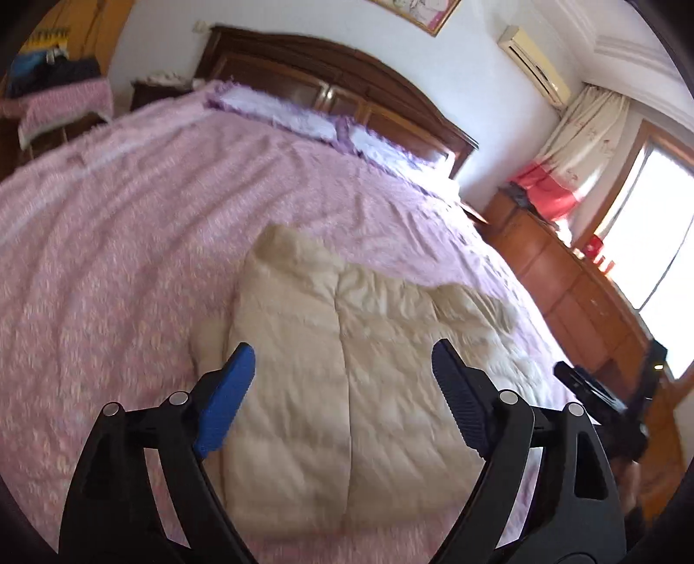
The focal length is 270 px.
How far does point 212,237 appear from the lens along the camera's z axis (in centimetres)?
32.4

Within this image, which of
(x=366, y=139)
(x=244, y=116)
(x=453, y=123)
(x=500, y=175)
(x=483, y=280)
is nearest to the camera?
(x=483, y=280)

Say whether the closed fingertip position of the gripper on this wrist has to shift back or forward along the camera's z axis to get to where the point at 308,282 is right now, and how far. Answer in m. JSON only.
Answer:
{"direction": "forward", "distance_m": 0.115}

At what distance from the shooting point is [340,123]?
1408 mm

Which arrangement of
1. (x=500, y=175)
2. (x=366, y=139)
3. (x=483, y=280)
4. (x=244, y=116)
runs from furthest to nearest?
1. (x=500, y=175)
2. (x=366, y=139)
3. (x=244, y=116)
4. (x=483, y=280)

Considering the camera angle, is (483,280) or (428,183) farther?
(428,183)

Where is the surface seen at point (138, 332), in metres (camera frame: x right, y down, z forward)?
(-0.180, 0.049, 0.179)

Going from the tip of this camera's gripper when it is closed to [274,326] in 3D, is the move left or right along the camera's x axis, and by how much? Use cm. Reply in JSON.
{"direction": "left", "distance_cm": 5.1}

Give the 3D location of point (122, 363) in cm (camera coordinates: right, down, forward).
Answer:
(-17.9, 7.1, 15.1)

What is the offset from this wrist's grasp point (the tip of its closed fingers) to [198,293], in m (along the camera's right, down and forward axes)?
(-0.150, -0.017, 0.117)

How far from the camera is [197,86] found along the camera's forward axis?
3.554ft

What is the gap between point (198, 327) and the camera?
0.711 ft

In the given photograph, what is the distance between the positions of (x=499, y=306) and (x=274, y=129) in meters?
1.054

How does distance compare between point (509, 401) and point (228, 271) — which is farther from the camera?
point (228, 271)

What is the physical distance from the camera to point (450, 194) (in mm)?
1511

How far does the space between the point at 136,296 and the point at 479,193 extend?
2.465 metres

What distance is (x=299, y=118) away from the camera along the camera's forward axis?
1.167 metres

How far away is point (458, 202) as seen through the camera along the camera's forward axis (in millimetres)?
1509

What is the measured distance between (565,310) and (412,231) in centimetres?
138.8

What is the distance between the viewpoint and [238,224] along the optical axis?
1.232ft

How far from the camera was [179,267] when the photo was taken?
257mm

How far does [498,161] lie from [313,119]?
164.1cm

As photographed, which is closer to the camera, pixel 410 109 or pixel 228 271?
pixel 228 271

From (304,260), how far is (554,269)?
1.876 meters

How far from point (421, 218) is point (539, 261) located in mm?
1304

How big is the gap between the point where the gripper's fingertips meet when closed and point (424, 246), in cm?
58.9

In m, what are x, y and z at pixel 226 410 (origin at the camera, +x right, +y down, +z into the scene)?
(-0.041, 0.047, 0.077)
